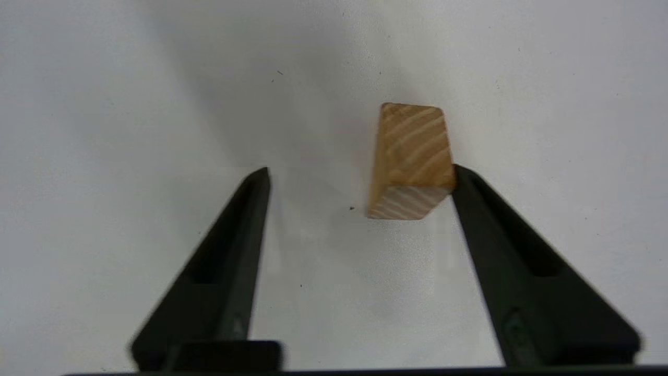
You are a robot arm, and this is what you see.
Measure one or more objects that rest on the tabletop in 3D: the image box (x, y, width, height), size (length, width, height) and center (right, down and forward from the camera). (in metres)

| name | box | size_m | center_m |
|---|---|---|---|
| wooden block | [367, 103, 89, 116] | [0.046, 0.023, 0.035] | [0.026, -0.006, 0.123] |

